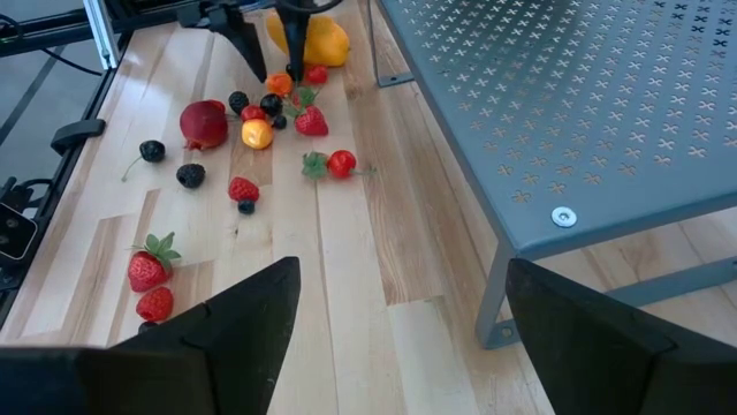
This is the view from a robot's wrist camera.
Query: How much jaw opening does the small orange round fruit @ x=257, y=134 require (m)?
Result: 0.030 m or so.
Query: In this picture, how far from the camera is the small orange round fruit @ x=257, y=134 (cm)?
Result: I'd say 38.1 cm.
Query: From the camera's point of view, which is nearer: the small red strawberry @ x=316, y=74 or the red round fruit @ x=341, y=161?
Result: Going with the red round fruit.
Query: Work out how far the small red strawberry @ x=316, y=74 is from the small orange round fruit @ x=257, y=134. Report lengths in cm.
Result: roughly 11.7 cm
